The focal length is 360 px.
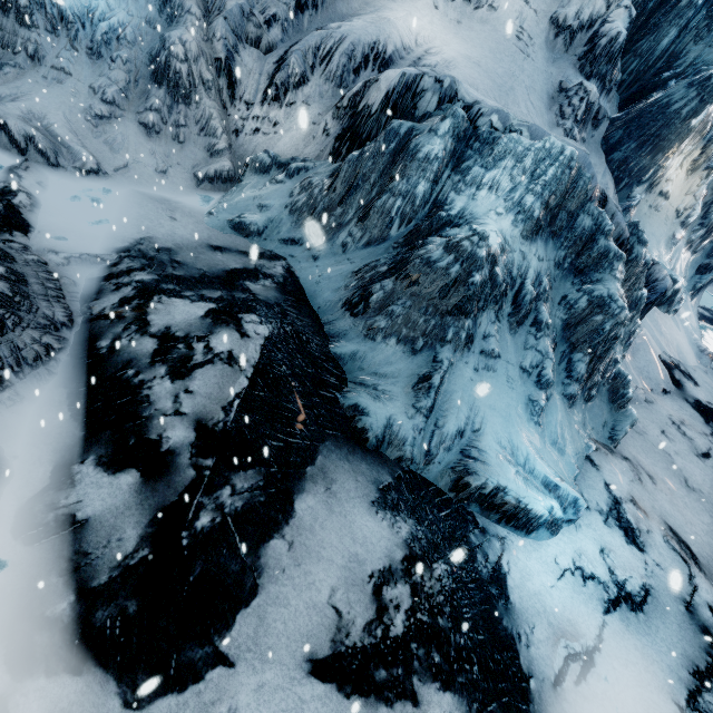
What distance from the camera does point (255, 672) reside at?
12.9 ft

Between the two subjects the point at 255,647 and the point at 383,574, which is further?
the point at 383,574

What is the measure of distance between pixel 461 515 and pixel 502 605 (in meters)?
1.42

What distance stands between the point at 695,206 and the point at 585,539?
2038 cm

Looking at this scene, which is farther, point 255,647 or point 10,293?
point 10,293

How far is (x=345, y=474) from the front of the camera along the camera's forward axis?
584cm

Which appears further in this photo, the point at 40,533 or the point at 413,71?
the point at 413,71

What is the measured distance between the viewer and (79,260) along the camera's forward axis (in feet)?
23.3

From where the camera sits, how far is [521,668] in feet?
17.2

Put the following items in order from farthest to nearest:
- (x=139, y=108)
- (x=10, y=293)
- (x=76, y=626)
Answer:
1. (x=139, y=108)
2. (x=10, y=293)
3. (x=76, y=626)

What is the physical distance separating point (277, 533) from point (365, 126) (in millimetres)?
9981

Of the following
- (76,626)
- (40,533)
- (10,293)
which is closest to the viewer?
(76,626)

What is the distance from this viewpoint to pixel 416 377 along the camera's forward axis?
7.56 m

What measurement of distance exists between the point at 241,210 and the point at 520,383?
872 cm

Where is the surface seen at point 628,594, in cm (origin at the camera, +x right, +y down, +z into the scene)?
(534, 466, 698)

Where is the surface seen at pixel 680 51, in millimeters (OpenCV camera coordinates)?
(15433, -14530, 17000)

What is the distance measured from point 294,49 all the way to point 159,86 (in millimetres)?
4101

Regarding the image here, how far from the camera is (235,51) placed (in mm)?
10547

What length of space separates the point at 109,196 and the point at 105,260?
2.78m

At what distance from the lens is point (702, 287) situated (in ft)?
72.6

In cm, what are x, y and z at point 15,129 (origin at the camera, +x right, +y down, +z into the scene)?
(-775, -515, 809)

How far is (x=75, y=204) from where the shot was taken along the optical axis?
8.26 metres

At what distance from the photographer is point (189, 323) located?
19.7ft
